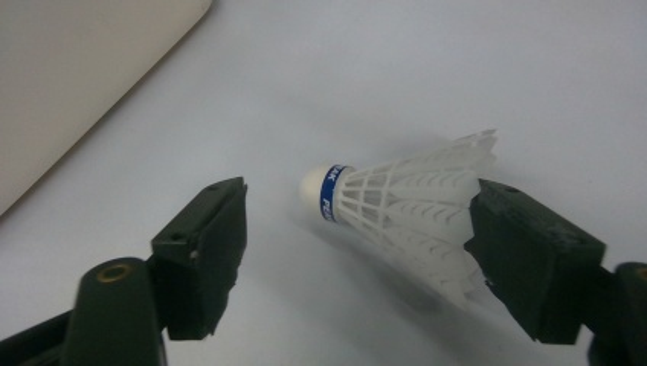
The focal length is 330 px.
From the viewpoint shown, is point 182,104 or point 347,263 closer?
point 347,263

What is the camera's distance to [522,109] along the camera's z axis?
17.1 cm

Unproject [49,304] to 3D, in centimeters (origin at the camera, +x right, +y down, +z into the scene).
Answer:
(-13.4, 5.9, 16.1)

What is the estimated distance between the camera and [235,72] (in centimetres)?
20.9

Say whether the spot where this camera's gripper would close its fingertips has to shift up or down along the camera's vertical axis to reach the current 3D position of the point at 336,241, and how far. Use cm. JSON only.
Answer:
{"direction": "down", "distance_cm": 2.1}

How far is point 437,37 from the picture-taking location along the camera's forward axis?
7.84 inches

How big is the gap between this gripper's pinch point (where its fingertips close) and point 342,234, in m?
0.05

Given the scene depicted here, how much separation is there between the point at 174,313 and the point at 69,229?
0.15 m

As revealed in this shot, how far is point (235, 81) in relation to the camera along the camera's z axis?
0.21m

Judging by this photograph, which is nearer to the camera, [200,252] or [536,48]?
[200,252]

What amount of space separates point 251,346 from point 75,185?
139 mm

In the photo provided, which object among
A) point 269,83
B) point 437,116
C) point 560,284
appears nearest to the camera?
point 560,284

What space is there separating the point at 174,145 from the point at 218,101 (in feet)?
0.12

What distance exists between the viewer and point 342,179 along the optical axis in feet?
0.45

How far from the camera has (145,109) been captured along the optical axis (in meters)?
0.21

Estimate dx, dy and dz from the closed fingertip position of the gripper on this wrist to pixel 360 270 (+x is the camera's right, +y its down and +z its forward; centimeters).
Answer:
(0.8, 3.3, 3.6)

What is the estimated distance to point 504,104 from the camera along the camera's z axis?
0.17 metres

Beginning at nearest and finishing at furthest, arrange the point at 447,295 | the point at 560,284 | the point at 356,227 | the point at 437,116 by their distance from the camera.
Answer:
the point at 560,284 < the point at 447,295 < the point at 356,227 < the point at 437,116

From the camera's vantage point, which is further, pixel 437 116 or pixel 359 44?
pixel 359 44

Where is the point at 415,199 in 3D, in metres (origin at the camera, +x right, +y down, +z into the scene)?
(0.027, 0.005, 0.098)

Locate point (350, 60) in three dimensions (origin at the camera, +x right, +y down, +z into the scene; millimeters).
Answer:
(17, -74, 201)

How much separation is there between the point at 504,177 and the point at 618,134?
59 mm

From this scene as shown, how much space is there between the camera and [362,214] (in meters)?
0.12

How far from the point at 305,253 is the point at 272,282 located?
2.0cm

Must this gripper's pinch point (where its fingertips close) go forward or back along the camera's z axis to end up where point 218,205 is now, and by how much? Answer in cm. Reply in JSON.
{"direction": "back", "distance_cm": 2.9}

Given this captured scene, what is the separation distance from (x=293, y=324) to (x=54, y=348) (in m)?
0.10

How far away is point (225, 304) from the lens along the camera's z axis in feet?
0.27
